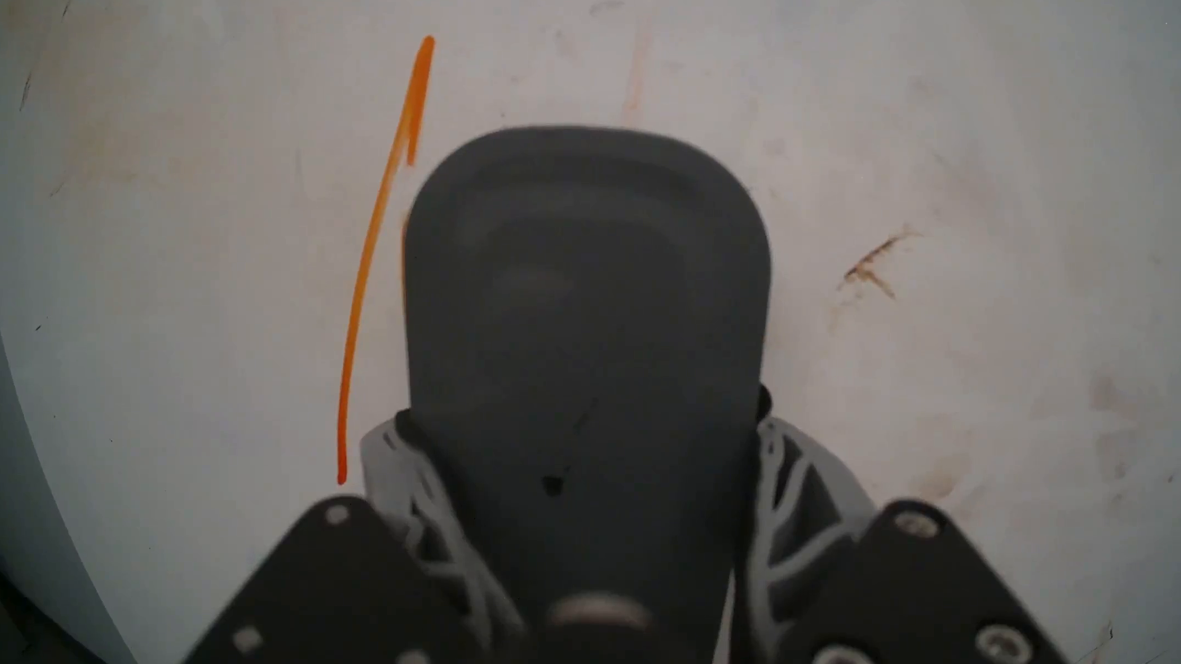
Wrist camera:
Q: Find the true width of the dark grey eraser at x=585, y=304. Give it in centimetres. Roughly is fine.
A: Somewhere near 6 cm.
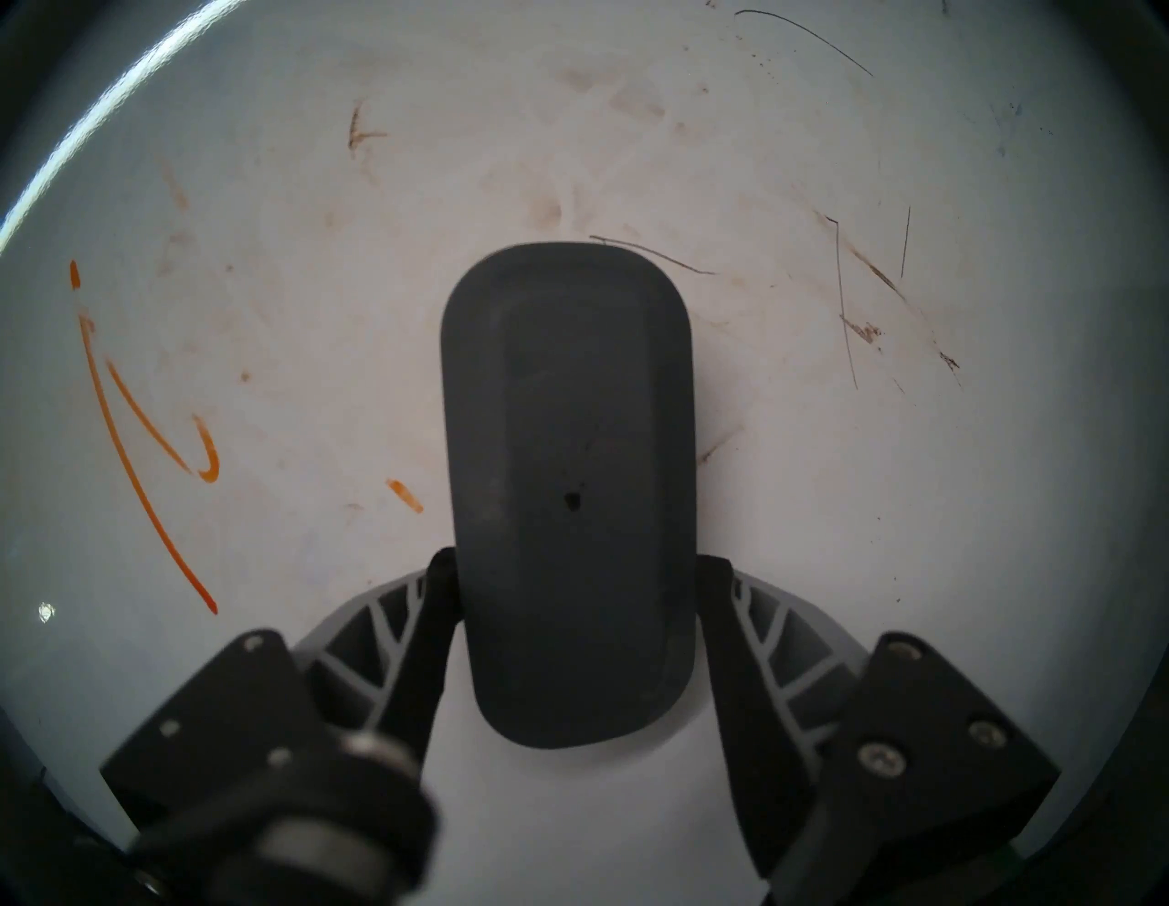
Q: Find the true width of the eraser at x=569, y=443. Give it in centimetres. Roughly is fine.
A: Somewhere near 6 cm.
